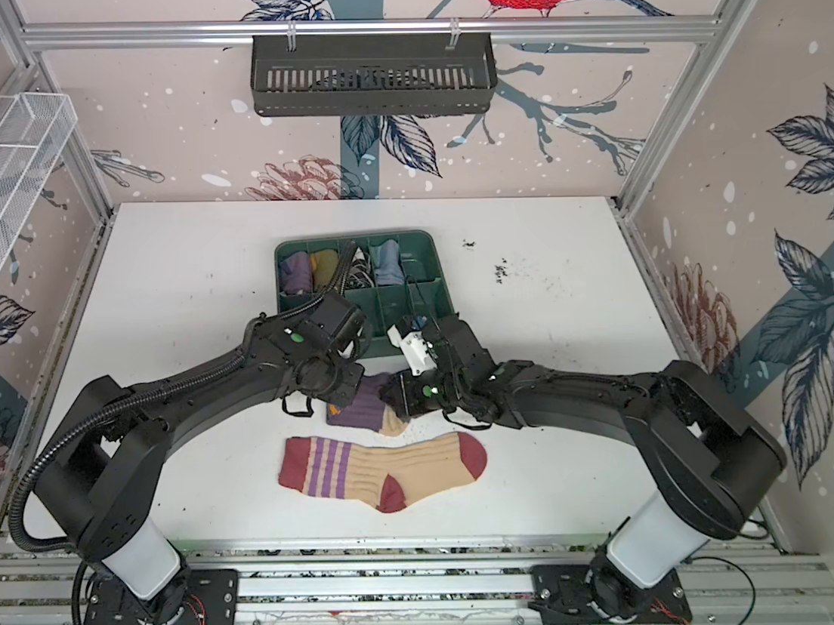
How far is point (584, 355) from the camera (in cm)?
99.2
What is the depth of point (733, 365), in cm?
94.1
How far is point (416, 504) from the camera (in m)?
0.829
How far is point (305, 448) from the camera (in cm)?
87.1
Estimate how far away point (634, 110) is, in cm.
108.1
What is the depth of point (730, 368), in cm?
94.9
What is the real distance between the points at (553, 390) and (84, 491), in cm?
47.2
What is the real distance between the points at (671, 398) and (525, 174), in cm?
77.6
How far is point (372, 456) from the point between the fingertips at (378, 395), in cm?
9.5
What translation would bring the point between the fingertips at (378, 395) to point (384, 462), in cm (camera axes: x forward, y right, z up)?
-3.9, 0.7, -9.5
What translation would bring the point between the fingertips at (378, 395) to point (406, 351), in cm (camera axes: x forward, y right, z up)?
-5.7, 3.9, 8.2
